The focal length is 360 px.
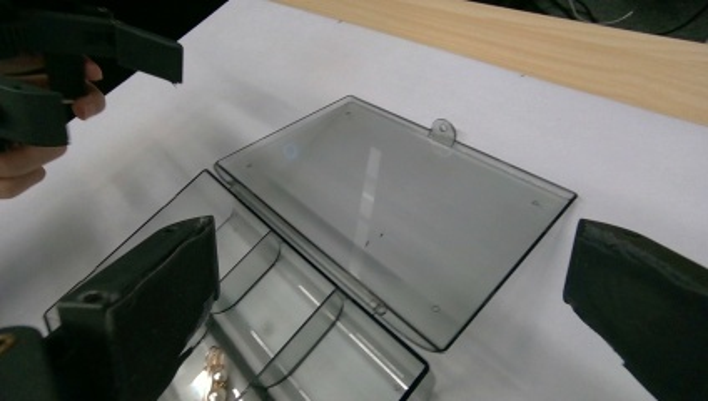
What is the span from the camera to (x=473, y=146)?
23.9 cm

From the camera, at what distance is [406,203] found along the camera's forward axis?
0.754 feet

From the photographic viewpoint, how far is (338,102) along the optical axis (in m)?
0.303

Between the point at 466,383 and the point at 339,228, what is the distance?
0.370ft

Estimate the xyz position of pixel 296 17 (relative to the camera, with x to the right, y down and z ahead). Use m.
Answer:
(-0.064, -0.204, 0.404)

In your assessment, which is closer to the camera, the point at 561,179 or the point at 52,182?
the point at 561,179

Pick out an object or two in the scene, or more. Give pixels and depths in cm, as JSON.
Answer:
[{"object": "lid", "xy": [393, 214], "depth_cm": 22.8}]

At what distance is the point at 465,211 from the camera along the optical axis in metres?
0.215

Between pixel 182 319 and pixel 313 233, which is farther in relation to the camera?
pixel 313 233

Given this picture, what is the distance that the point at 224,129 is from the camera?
33.0cm

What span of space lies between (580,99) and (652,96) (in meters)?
0.058

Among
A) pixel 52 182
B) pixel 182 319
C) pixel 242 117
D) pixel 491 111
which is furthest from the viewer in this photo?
pixel 52 182

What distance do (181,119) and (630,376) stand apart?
0.388m

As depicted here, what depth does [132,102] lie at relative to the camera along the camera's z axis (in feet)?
1.354

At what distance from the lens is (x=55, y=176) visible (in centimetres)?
37.6

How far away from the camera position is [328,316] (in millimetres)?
189

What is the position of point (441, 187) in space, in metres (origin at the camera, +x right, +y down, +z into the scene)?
(0.055, -0.008, 0.228)

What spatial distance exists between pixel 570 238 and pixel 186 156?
30.3cm
